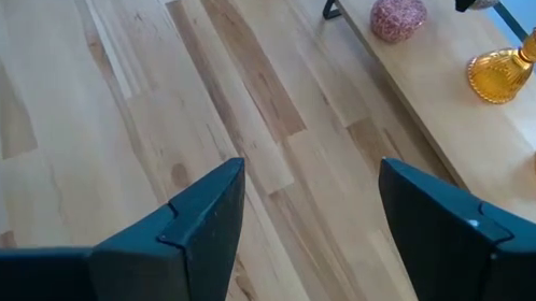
The lateral offset of the amber candle stick holder at (499,69) from the gripper fingertips is 25.2 centimetres right.
